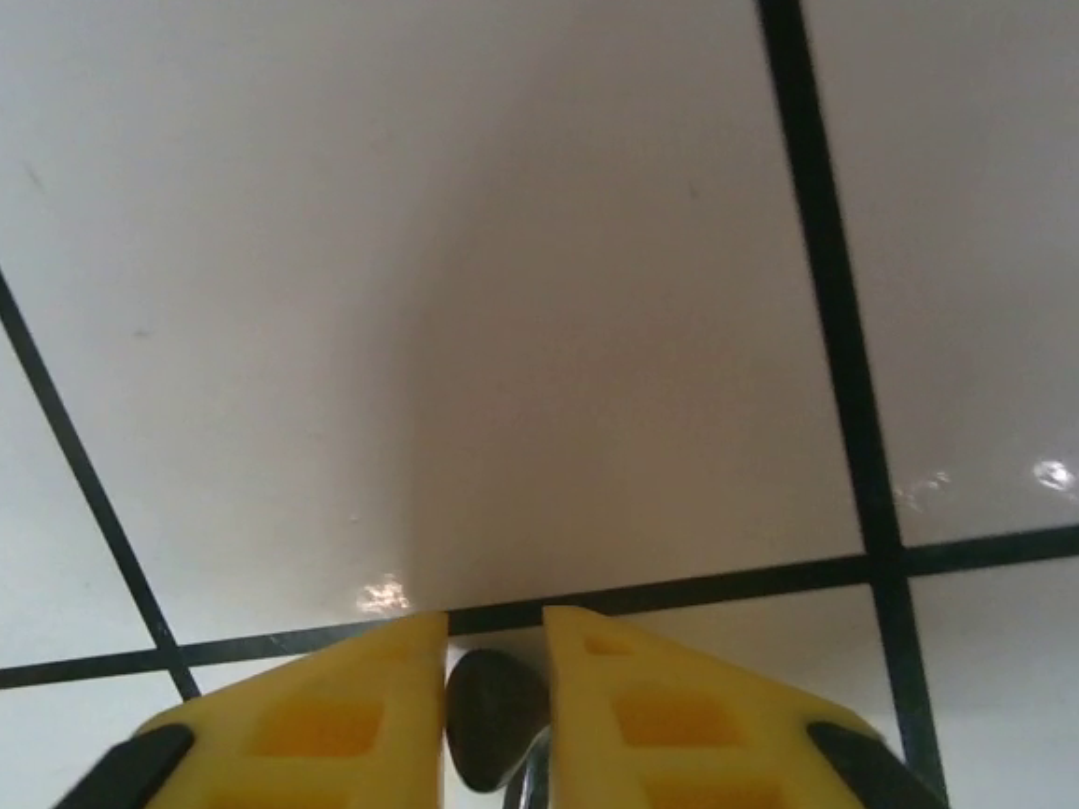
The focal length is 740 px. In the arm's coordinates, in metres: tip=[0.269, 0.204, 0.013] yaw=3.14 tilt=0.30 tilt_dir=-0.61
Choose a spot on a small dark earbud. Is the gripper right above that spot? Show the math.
Small dark earbud: pixel (491, 725)
Where the gripper would land: (502, 636)
Offset right in the picture ≈ 0.000 m
Offset up in the picture ≈ -0.009 m
Picture right, in the arm's axes = (cos(yaw), sin(yaw)) = (cos(3.14), sin(3.14)) = (-1.000, 0.002)
Picture up, in the arm's axes = (-sin(yaw), cos(yaw)) = (-0.002, -1.000)
Move = offset right · picture right + offset up · picture up = 0.000 · (-1.000, 0.002) + (-0.009) · (-0.002, -1.000) = (0.000, 0.009) m
Target = tip + move = (0.269, 0.204) + (0.000, 0.009) = (0.269, 0.213) m
Distance to move = √(0.000² + 0.009²) = 0.009 m
Lined up (within 0.02 m)? 0.009 < 0.02, so yes
